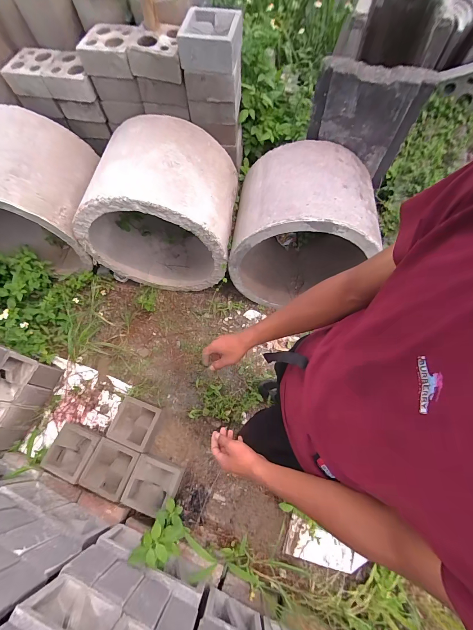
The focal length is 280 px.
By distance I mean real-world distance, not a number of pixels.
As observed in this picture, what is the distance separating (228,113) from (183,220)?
0.52 metres

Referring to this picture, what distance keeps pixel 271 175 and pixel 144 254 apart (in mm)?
825

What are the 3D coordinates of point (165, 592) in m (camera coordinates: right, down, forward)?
(-0.229, 0.890, 0.888)

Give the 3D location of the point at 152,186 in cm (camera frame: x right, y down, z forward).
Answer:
(-31.6, -48.1, 103.4)

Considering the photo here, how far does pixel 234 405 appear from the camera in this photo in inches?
54.71

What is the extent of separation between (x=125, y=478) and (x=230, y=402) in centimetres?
56.2

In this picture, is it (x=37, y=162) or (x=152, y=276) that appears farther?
(x=152, y=276)

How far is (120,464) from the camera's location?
1225mm

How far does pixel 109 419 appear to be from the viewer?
1389 millimetres

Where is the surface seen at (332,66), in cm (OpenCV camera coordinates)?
(35.3, -91.7, 101.9)

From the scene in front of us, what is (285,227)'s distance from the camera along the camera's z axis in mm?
1061

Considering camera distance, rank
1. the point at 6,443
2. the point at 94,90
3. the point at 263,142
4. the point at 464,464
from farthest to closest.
the point at 263,142 → the point at 6,443 → the point at 94,90 → the point at 464,464

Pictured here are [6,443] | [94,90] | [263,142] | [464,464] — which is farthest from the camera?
[263,142]

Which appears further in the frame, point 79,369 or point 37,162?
point 79,369

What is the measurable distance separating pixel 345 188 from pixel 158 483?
4.877ft

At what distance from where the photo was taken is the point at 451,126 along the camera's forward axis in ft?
5.04

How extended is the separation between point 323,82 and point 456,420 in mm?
1325

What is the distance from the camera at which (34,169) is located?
1.16 meters

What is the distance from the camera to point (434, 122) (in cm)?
149.8

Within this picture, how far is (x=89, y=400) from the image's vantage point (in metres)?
1.44

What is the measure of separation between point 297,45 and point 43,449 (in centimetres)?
259.1

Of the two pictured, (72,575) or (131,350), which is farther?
(131,350)

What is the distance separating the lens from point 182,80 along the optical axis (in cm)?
103.5
